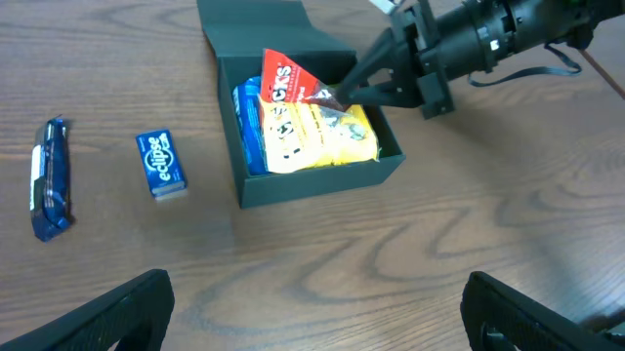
Q1. What direction, left or right, puts the gripper in line with the blue Eclipse gum pack at [154, 141]? Answer in a sentence.
A1. Relative to the end effector, the blue Eclipse gum pack at [154, 141] falls on the left.

Q2. Ignoring left-right and up-down, how far ahead of the fingers along the tool axis is the blue Eclipse gum pack at [154, 141]? In centimetres, please. Answer in a sentence.
A2. In the pointing direction, the distance still to close between the jaws and the blue Eclipse gum pack at [154, 141] is 29.0 centimeters.

Q3. how much further does the gripper need to advance to be level with the blue packet at [51, 156]
In centimetres, please. Answer in a sentence.
A3. The along-axis distance from the fingertips to the blue packet at [51, 156] works out to 24.5 centimeters.

Q4. Which side of the fingers is the blue packet at [51, 156] on, and how far over? In centimetres, please. Answer in a sentence.
A4. With respect to the gripper tips, the lateral displacement of the blue packet at [51, 156] is 28.8 centimeters left.

